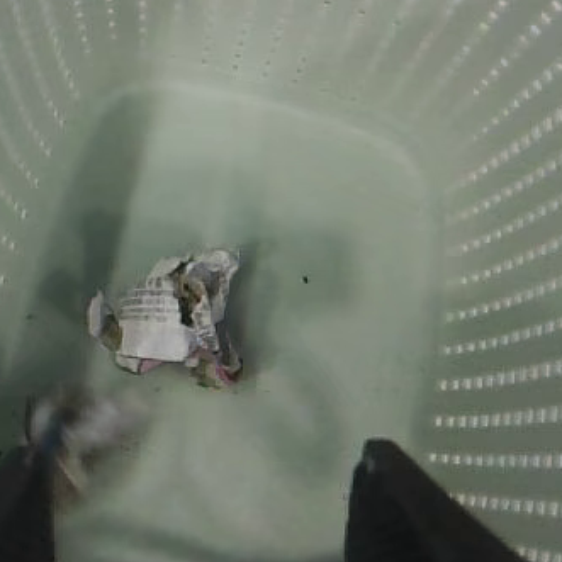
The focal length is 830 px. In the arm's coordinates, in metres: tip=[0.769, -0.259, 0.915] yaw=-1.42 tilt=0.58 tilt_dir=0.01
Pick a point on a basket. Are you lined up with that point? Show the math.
Basket: pixel (403, 112)
Spot straight below the gripper: (150, 444)
Error right in the picture ≈ 0.079 m
Error up in the picture ≈ 0.102 m
Picture right, in the arm's axes = (cos(yaw), sin(yaw)) = (cos(-1.42), sin(-1.42)) = (0.150, -0.989)
Picture up, in the arm's axes = (-sin(yaw), cos(yaw)) = (0.989, 0.150)
Move = error right × picture right + error up × picture up = 0.079 × (0.150, -0.989) + 0.102 × (0.989, 0.150) = (0.113, -0.063) m
Goal = tip + move = (0.769, -0.259) + (0.113, -0.063) = (0.882, -0.322) m
Length of the move = √(0.113² + (-0.063)²) = 0.129 m
Lined up (within 0.02 m)? 0.129 ≥ 0.02, so no
